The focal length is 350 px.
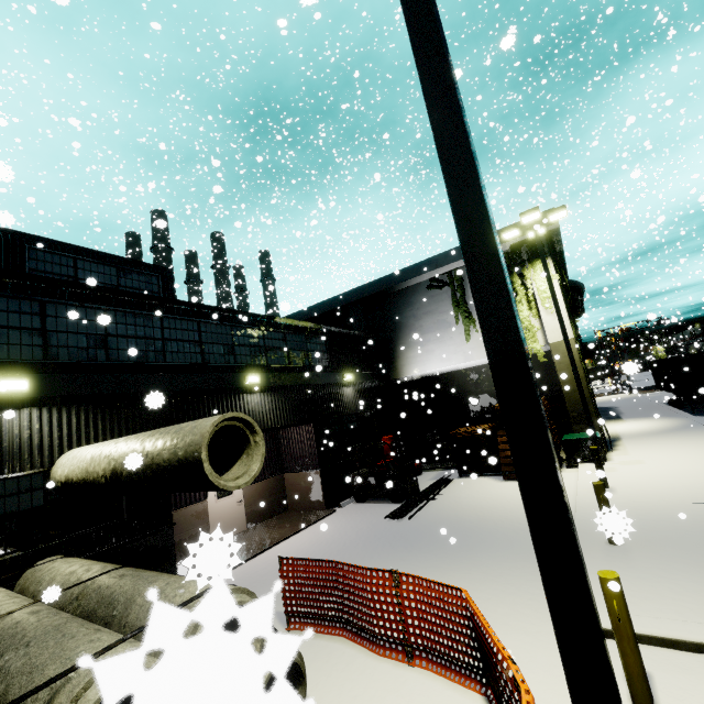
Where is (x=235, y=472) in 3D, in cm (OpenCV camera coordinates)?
(-172, 178, 521)

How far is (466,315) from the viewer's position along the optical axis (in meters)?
18.3

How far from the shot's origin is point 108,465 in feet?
19.5

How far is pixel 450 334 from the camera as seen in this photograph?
736 inches

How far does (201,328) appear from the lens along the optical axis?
11.3m

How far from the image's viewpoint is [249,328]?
12992 millimetres

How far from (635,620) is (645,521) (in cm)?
396

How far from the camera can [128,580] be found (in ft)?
16.1

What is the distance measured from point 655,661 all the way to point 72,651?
21.2ft

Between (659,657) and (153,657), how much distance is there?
19.0 feet

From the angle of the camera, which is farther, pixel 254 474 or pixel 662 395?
pixel 662 395

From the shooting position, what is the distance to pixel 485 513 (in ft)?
34.4

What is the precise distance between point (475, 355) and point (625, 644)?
1484 cm

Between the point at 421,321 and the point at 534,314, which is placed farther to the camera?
the point at 421,321

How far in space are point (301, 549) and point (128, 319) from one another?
26.5 ft

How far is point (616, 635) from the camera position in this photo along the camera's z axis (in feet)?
12.6

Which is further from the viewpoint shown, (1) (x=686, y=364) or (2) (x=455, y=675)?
(1) (x=686, y=364)

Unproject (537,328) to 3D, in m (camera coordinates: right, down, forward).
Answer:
(8.64, -1.10, 16.41)

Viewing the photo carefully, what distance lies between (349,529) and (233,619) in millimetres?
7297

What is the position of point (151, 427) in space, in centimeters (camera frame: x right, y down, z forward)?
(-524, 197, 920)

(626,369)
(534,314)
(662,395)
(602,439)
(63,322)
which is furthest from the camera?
(662,395)

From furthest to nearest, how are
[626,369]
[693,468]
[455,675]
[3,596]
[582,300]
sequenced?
[582,300], [693,468], [3,596], [455,675], [626,369]

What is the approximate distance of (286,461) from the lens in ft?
49.4
